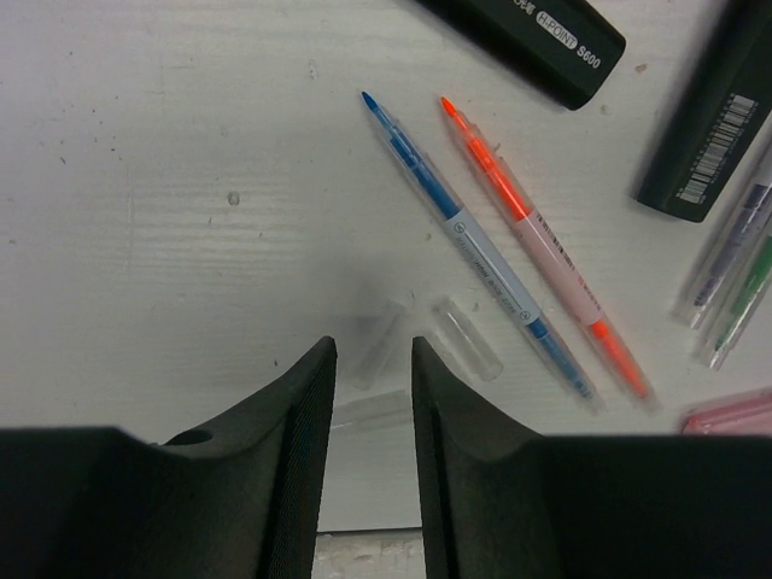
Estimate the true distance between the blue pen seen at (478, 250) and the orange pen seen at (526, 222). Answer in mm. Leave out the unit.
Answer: 18
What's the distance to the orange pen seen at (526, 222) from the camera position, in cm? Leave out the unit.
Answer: 15.4
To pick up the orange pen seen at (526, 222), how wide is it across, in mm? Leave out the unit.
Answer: 10
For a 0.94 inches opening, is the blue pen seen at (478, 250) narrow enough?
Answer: yes
